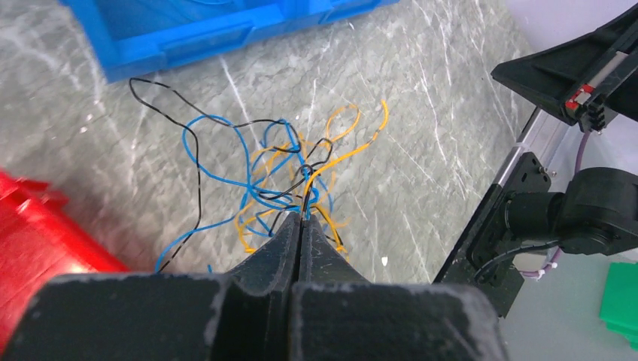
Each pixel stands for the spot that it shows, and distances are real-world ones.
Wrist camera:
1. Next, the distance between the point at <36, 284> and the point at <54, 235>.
The distance is about 9.0 cm.
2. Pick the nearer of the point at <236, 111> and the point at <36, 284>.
I'd say the point at <36, 284>.
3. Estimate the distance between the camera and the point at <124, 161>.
25.8 cm, roughly.
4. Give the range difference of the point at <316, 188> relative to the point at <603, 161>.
-24.5 cm, approximately.
